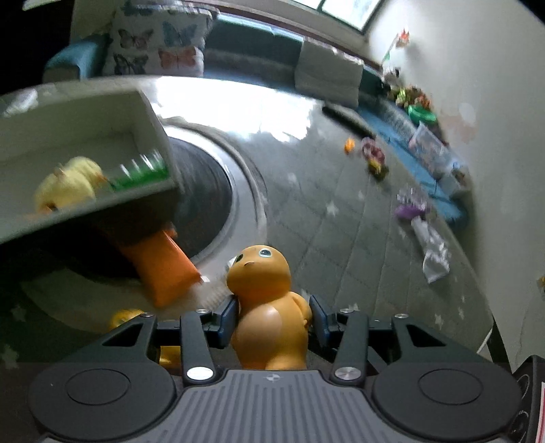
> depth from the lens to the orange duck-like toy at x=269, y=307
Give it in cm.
Approx. 12.8 cm.
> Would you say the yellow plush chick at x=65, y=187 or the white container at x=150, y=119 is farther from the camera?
The white container.
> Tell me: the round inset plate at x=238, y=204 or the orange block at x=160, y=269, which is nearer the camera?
The orange block.
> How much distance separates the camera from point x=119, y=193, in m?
Approx. 0.159 m.
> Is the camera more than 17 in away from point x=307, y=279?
No.
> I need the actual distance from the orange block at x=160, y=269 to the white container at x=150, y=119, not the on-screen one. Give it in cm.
Approx. 15.9 cm.
